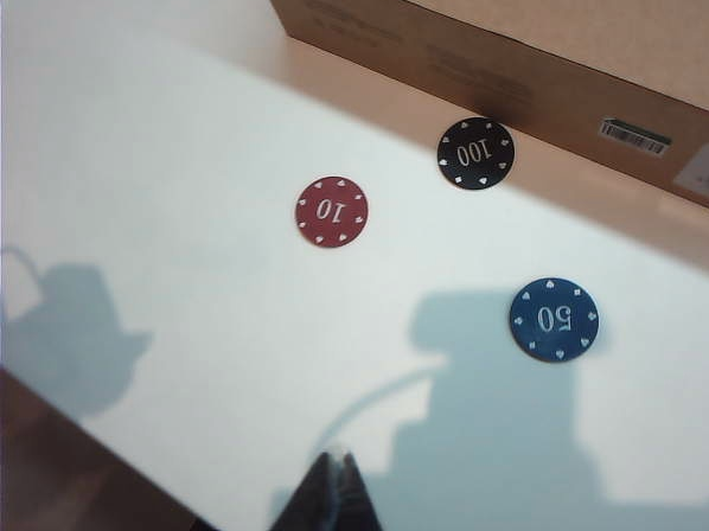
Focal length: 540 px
To line up with the rectangular box at (568, 56), the gripper must shift right.
The distance between the lens and the rectangular box at (568, 56) is 8.1 inches.
